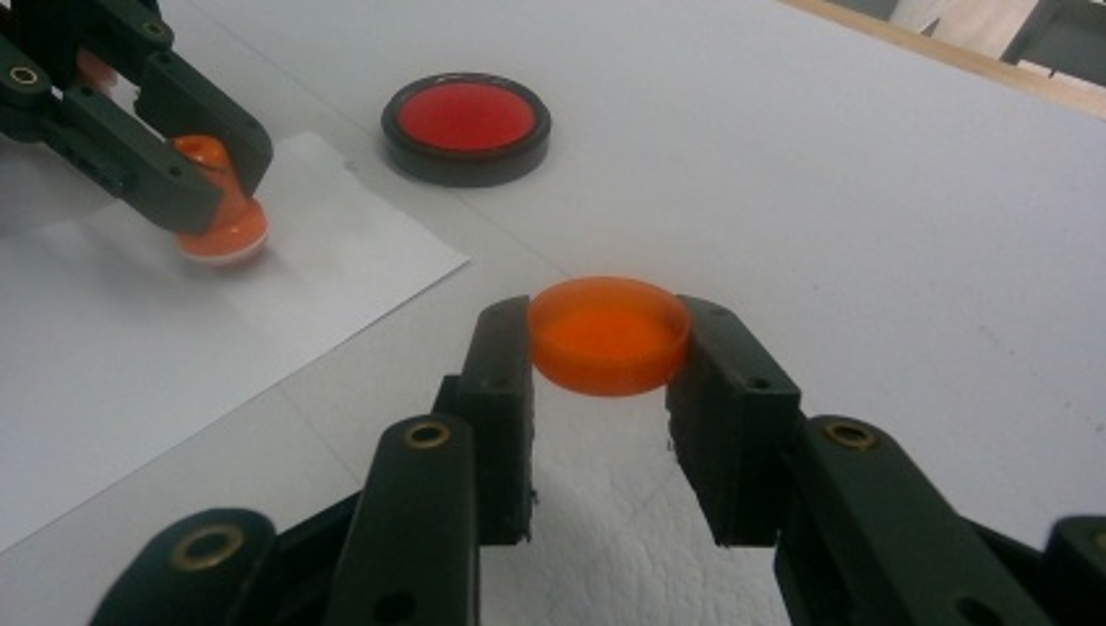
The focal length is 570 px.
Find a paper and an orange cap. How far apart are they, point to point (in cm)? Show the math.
Paper: pixel (147, 340), depth: about 16.2 cm
Orange cap: pixel (233, 241), depth: about 16.8 cm
Difference in the image plane: about 3.6 cm
Depth difference = 16.8 - 16.2 = 0.6 cm
Straight-line distance = sqrt(difference in the image plane^2 + depth difference^2) = sqrt(3.6^2 + 0.6^2) = 3.6 cm
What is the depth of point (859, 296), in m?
0.196
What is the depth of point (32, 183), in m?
0.202
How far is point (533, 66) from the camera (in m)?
0.291
